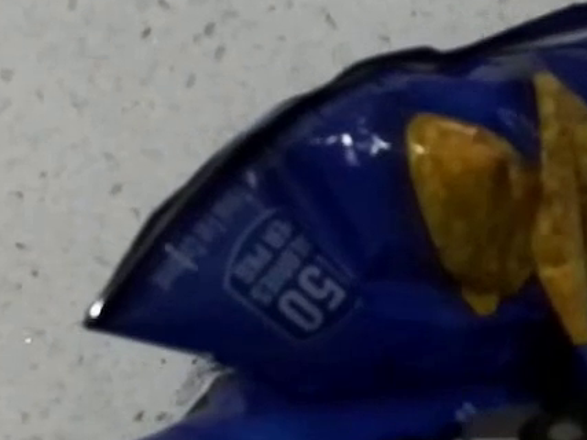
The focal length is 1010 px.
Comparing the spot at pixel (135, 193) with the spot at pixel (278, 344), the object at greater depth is the spot at pixel (135, 193).
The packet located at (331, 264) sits six inches from the camera.
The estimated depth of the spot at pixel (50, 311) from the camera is nine inches.
